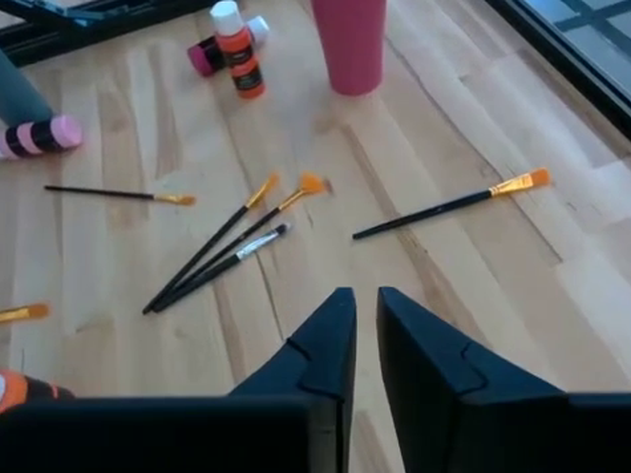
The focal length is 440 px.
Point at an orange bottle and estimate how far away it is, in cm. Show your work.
Pixel: (233, 35)
Endpoints: (223, 55), (253, 42)
Span in pixels = sqrt((253 - 223)^2 + (55 - 42)^2) = 33 px
True span ≈ 3.3 cm
Depth = focal length * true span / span in pixels = 440 * 3.3 / 33 = 44.0 cm
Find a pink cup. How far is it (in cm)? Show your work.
Pixel: (348, 67)
Endpoints: (323, 47), (381, 47)
Span in pixels = 381 - 323 = 58 px
True span ≈ 5.9 cm
Depth = focal length * true span / span in pixels = 440 * 5.9 / 58 = 44.8 cm
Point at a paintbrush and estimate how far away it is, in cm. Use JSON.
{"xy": [537, 178], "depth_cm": 38.7}
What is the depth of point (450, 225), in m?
0.375
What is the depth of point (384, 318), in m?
0.100
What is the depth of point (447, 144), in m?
0.422
